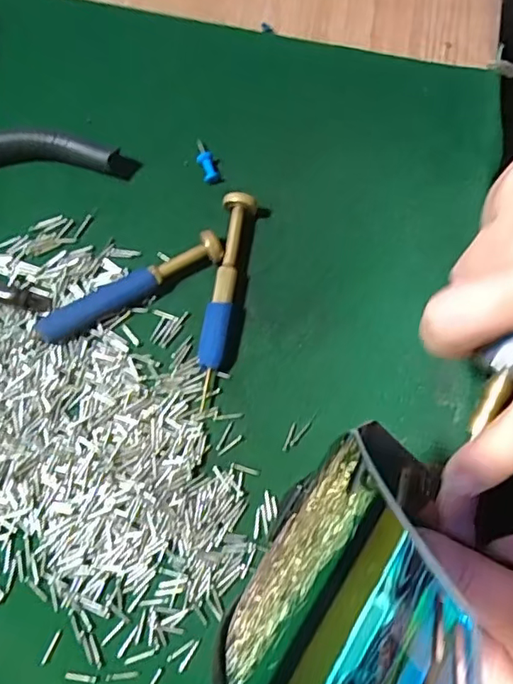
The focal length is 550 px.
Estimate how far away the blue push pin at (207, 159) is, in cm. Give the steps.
Edges: (198, 140), (215, 183)
Real size across the line of sight ~ 2.2 cm
Size in pixels = sqrt((215 - 198)**2 + (183 - 140)**2) = 46 px
Distance = focal length * real size / size in pixels = 550 * 2.2 / 46 = 26.3 cm
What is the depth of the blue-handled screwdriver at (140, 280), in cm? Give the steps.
Edges: (37, 336), (221, 242)
Real size across the line of sight ~ 9.1 cm
Size in pixels = sqrt((221 - 37)**2 + (336 - 242)**2) = 207 px
Distance = focal length * real size / size in pixels = 550 * 9.1 / 207 = 24.2 cm
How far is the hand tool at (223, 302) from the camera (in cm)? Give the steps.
Edges: (239, 192), (201, 412)
Real size across the line of sight ~ 9.7 cm
Size in pixels = sqrt((239 - 201)**2 + (412 - 192)**2) = 223 px
Distance = focal length * real size / size in pixels = 550 * 9.7 / 223 = 23.9 cm
